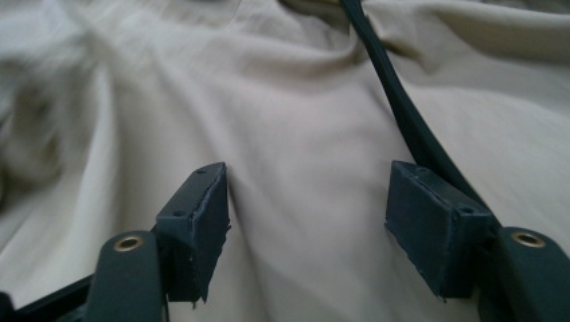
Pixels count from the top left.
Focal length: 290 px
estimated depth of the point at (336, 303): 4 inches
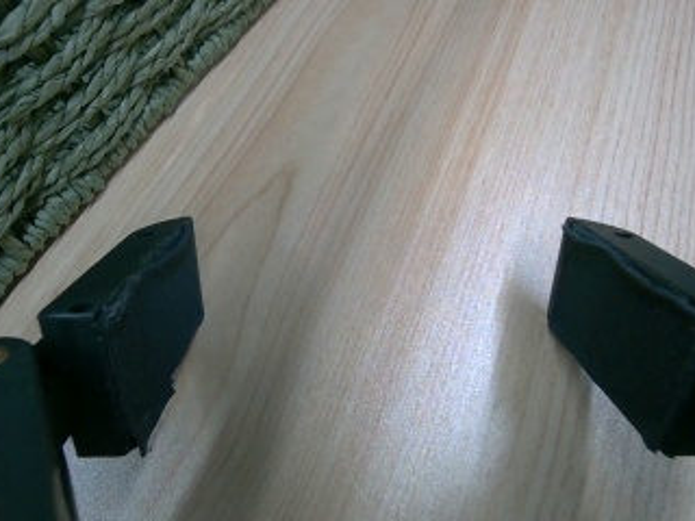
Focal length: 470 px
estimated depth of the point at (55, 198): 4 inches
